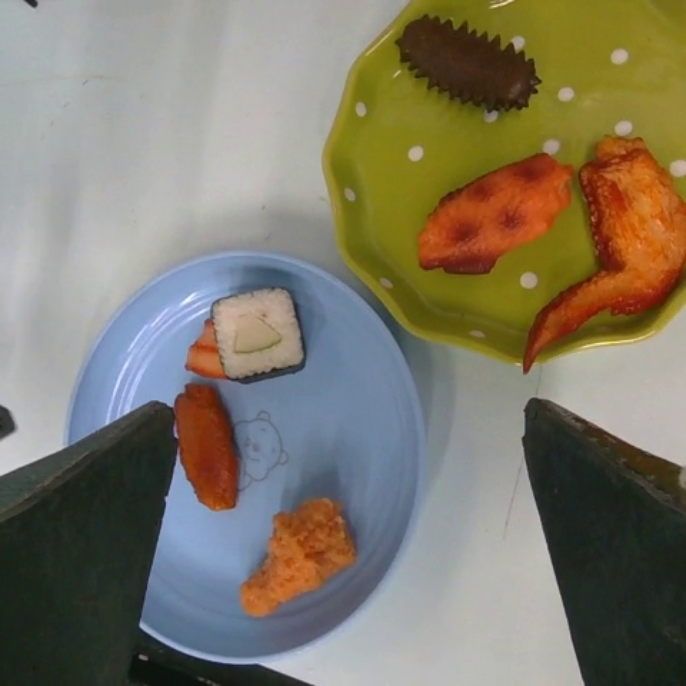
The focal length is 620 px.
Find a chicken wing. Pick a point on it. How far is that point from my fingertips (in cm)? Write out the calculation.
Where the fingertips would meet: at (348, 416), depth ≈ 14.9 cm
Chicken wing: at (495, 213), depth ≈ 26.9 cm
Forward = object depth − fingertip depth = 26.9 − 14.9 = 12.0 cm
Right of the fingertips ≈ 6.4 cm
Down from the fingertips ≈ -7.5 cm
Total distance = √(forward² + right² + down²) = √(12.0² + 6.4² + (-7.5)²) = 15.5 cm
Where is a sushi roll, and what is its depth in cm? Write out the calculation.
Pixel: (255, 320)
Edges: (248, 291), (267, 378)
Size in pixels = √((267 − 248)² + (378 − 291)²) = 89 px
Physical size ≈ 4.3 cm
Depth = focal length × physical size ÷ size in pixels = 620 × 4.3 ÷ 89 = 30.0 cm
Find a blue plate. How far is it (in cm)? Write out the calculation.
Pixel: (330, 429)
Edges: (183, 266), (328, 632)
Size in pixels = √((328 − 183)² + (632 − 266)²) = 394 px
Physical size ≈ 19.6 cm
Depth = focal length × physical size ÷ size in pixels = 620 × 19.6 ÷ 394 = 30.8 cm
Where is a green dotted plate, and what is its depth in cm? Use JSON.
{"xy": [650, 72], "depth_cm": 27.4}
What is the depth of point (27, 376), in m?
0.380
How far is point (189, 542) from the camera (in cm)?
32.9
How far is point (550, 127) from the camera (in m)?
0.286
